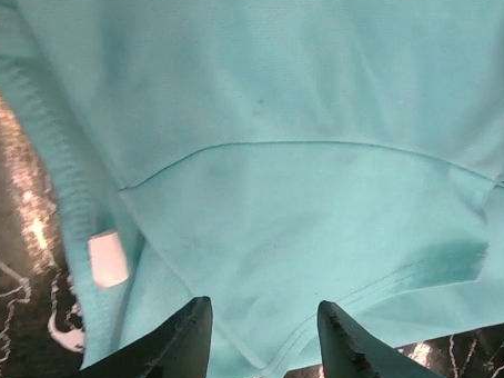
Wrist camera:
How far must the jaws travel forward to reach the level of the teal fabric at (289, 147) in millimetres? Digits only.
77
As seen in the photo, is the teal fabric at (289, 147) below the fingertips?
no
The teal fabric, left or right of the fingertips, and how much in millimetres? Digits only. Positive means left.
-10
